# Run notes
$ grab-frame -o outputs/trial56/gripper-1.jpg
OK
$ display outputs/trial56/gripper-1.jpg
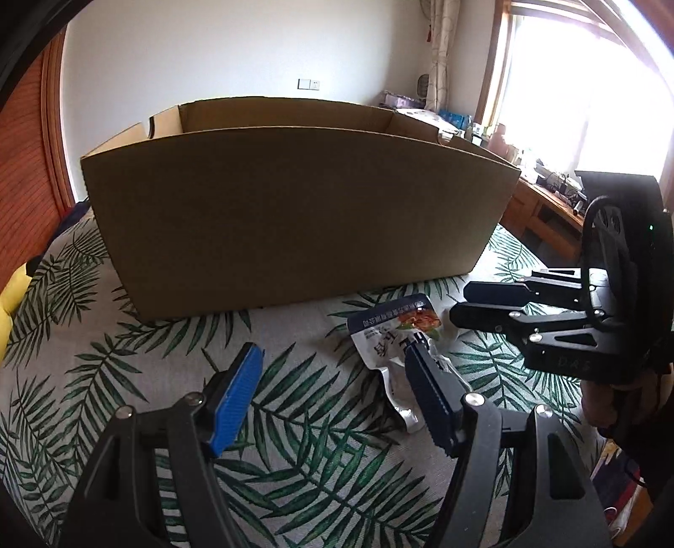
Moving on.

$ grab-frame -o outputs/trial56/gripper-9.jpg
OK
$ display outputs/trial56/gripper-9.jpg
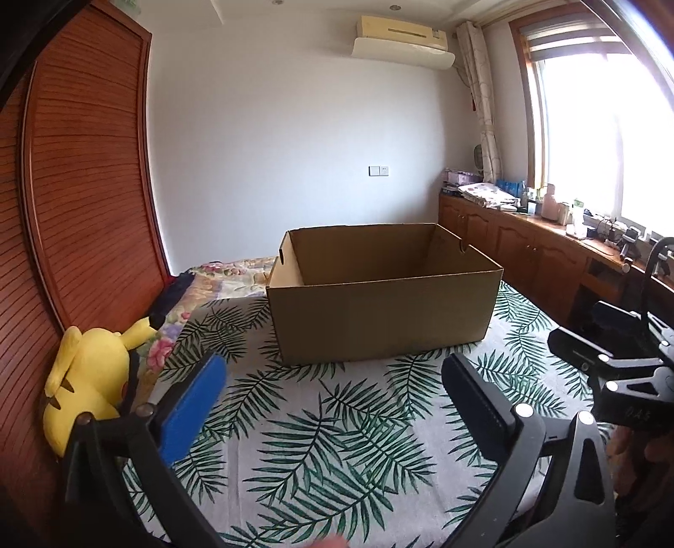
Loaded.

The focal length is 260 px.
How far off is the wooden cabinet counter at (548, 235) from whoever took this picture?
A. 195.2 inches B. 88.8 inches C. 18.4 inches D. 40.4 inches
D. 40.4 inches
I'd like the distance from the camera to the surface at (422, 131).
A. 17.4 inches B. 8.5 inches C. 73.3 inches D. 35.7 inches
C. 73.3 inches
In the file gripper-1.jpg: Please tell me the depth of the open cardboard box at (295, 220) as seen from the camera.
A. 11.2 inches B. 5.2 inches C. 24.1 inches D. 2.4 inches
B. 5.2 inches
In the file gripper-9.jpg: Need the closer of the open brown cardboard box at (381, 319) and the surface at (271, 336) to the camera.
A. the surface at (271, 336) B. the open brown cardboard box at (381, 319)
B. the open brown cardboard box at (381, 319)
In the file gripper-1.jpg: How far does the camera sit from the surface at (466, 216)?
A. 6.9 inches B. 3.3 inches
A. 6.9 inches
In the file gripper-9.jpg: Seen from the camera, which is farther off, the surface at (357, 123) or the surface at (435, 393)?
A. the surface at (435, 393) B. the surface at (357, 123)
B. the surface at (357, 123)
